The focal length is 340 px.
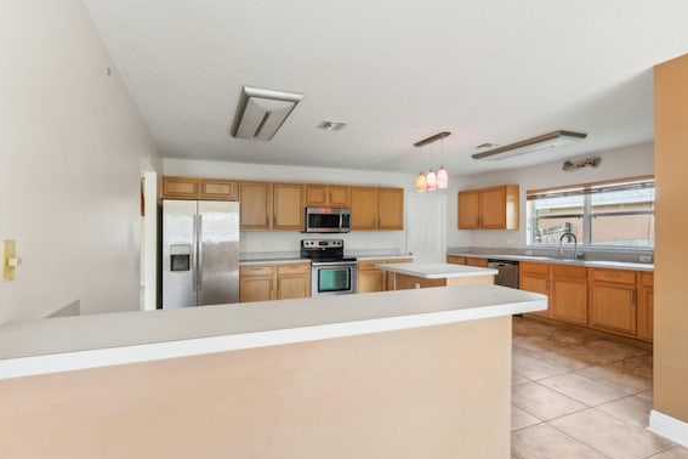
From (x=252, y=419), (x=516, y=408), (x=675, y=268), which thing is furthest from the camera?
(x=516, y=408)

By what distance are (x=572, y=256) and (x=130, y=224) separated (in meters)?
5.59

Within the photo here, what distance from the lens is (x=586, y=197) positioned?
4.88 meters

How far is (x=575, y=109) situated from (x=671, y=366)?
2.07 m

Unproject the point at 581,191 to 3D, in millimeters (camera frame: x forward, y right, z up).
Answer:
(4921, 3455, 551)

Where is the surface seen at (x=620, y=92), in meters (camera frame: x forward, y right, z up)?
(2.60, 2.11, 1.04)

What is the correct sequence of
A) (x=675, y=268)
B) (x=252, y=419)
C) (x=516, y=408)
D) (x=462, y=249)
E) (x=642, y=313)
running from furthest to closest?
(x=462, y=249) → (x=642, y=313) → (x=516, y=408) → (x=675, y=268) → (x=252, y=419)

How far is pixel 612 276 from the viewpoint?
4.00 metres

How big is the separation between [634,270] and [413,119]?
3061mm

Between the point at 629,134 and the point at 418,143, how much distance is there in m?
2.27

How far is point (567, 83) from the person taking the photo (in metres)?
2.41

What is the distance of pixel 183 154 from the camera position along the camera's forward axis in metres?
4.64

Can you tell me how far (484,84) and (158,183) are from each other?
3772mm

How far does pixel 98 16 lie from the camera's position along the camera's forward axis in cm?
165

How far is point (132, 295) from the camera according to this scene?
2.54 m

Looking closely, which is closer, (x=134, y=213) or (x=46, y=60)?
(x=46, y=60)

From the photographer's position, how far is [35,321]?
0.97 meters

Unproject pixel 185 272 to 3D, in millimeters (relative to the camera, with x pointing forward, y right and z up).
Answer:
(3956, -1887, -514)

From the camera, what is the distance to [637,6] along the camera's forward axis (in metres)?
1.60

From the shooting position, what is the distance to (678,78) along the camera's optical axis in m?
2.09

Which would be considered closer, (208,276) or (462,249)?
(208,276)

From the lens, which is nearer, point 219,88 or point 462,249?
point 219,88

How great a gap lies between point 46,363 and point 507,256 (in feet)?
18.4
